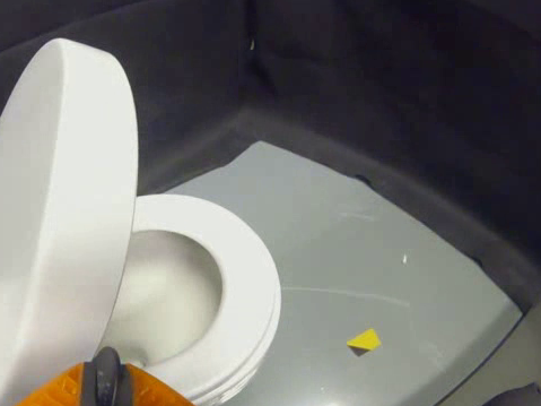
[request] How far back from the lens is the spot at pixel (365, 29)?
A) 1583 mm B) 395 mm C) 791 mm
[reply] C
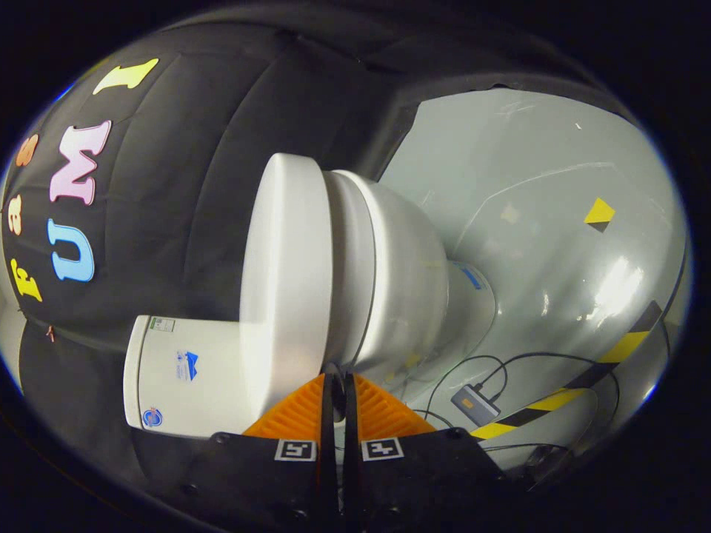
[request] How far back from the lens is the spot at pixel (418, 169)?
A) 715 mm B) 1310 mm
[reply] A
